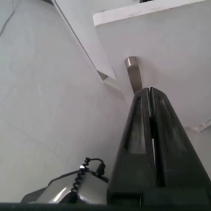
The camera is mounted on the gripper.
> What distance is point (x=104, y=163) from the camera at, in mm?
1043
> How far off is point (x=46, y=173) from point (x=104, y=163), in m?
0.335
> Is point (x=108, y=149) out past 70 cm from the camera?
yes
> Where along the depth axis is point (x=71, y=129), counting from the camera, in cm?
115.9
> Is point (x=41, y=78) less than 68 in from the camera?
yes
